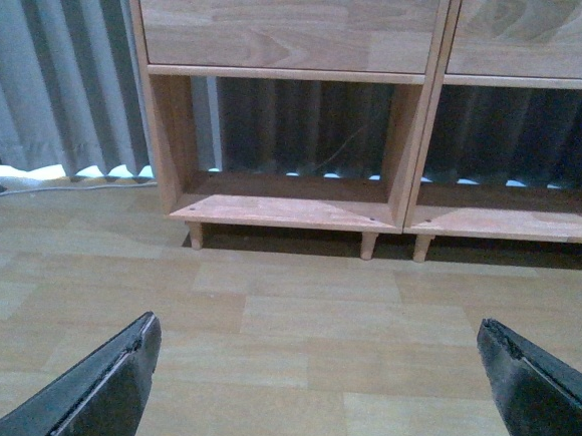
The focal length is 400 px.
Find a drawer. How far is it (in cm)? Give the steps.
Position in the image: (357, 35)
Endpoints: (146, 37), (430, 37)
Span in the image = 430 - 146 = 284 px
Actual span ~ 56.9 cm
Depth = focal length * actual span / span in the image = 400 * 56.9 / 284 = 80.1 cm
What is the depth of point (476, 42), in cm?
77.4
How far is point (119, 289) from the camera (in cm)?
96.3
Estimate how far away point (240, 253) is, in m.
1.095
